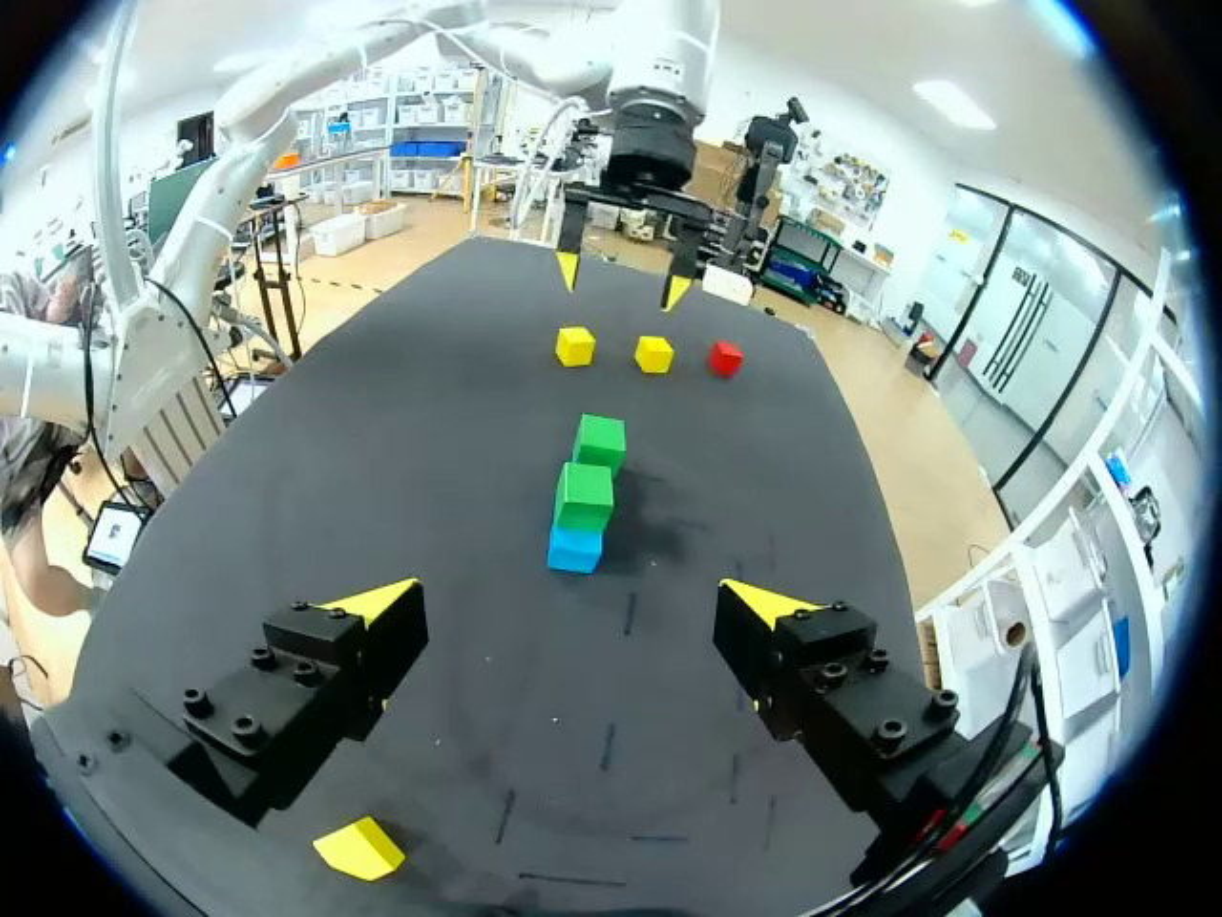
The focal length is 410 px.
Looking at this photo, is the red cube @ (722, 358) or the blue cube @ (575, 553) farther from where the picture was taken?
The red cube, it's more distant.

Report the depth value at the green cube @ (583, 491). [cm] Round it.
The camera is 23 cm from the green cube @ (583, 491).

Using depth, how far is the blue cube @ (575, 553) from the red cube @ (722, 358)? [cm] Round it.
It comes to 33 cm.

